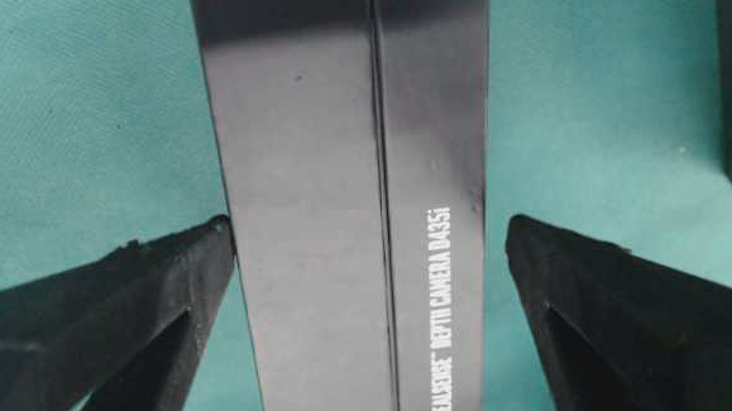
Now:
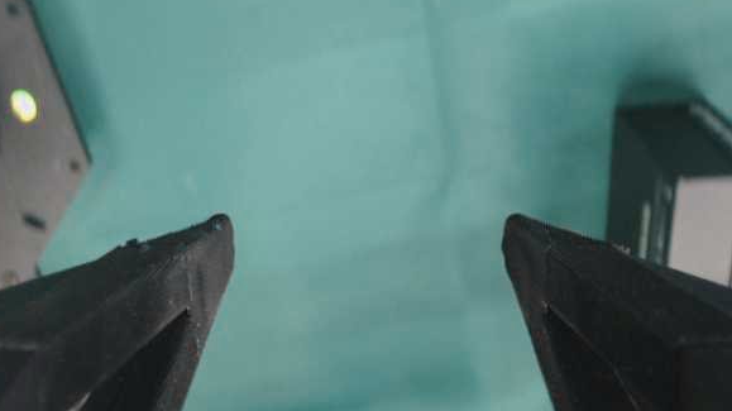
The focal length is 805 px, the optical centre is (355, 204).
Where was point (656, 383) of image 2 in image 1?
on the gripper
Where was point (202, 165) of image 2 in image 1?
out of view
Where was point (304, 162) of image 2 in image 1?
out of view
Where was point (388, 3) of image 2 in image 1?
out of view
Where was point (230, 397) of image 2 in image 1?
out of view
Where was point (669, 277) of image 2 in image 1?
on the gripper
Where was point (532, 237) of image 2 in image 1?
on the gripper
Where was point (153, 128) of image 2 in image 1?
out of view
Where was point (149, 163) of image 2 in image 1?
out of view
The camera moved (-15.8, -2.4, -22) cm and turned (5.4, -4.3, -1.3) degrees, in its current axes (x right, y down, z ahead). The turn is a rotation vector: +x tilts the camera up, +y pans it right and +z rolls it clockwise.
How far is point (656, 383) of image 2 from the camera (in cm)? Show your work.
Match in image 1: it moves with the camera, so can't triangulate
Depth by eye ≈ 9.2 cm
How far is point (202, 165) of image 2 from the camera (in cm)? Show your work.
Match in image 1: out of view, so can't triangulate
Depth by eye ≈ 43.0 cm
